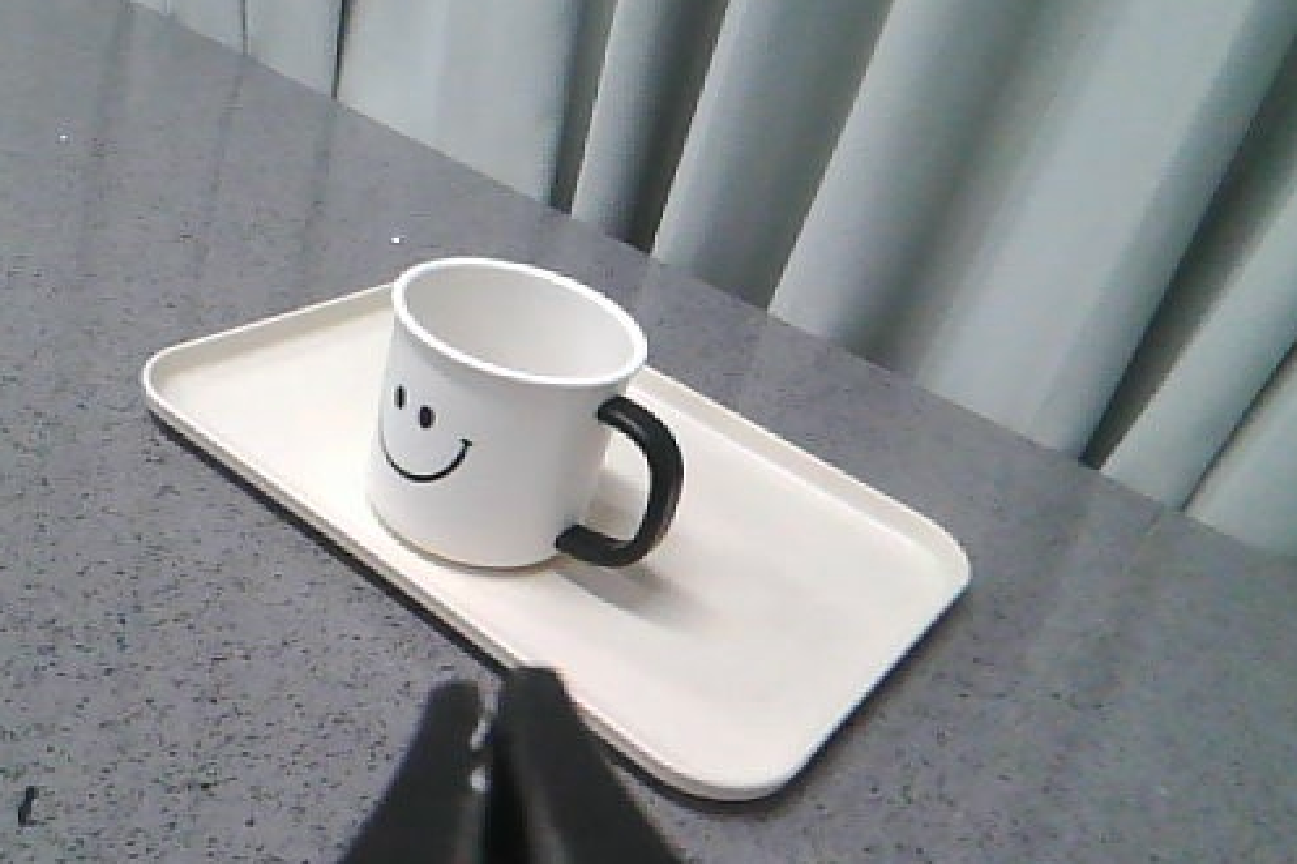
Looking through the camera, the white mug is about 43.0 centimeters away.
The width of the white mug is 10.5 centimeters.
